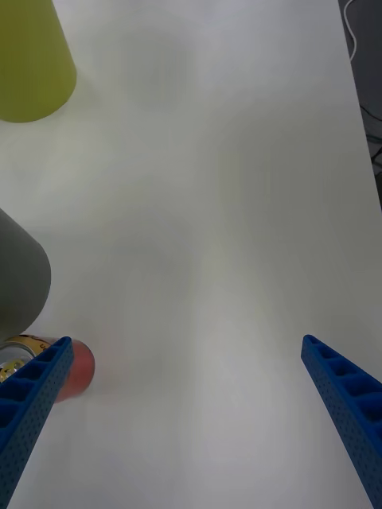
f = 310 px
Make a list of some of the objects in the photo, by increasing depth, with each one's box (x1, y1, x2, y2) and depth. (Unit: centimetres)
gray cup: [0, 209, 51, 341]; 33.7 cm
yellow-green cup: [0, 0, 76, 122]; 42.6 cm

